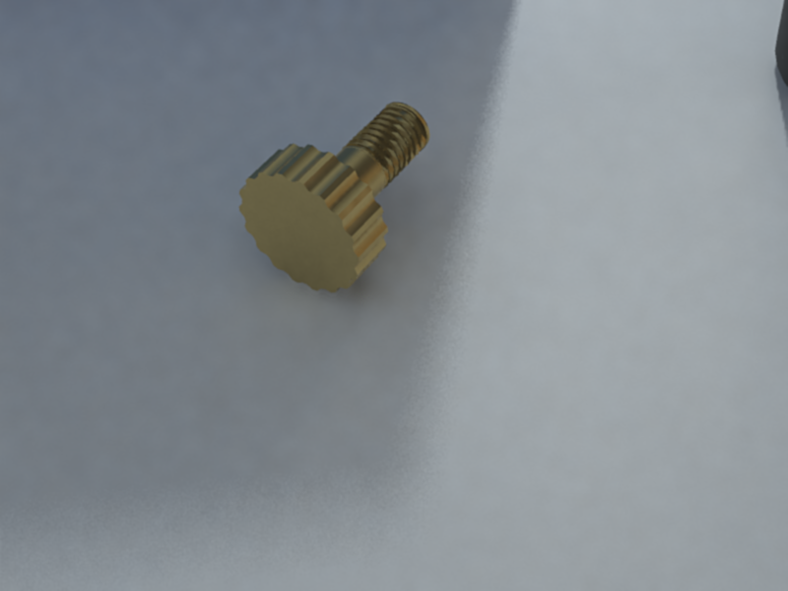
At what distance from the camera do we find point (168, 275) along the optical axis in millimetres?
421

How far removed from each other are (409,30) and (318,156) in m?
0.111

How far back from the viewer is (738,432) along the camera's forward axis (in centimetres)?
38.0

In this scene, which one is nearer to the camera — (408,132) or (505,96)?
(408,132)

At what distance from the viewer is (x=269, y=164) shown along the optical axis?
398 millimetres

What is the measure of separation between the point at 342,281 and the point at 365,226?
1.9cm

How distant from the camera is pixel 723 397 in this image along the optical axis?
388 mm

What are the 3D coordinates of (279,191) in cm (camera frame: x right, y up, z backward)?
(-2.9, 2.6, -39.7)

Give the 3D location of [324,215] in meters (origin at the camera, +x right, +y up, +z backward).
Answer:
(-0.017, 0.020, -0.392)

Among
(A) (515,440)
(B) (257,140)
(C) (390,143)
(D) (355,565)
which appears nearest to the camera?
(D) (355,565)

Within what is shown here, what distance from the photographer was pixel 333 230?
39.4cm

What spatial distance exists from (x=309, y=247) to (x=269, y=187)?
1.9 centimetres

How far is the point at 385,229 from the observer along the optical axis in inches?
15.83

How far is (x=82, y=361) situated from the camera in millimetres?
401

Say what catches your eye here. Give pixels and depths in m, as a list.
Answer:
- bolt [331,200]: 0.390 m

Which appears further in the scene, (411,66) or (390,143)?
(411,66)

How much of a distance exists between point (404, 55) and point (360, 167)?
86mm

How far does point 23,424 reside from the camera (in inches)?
15.24
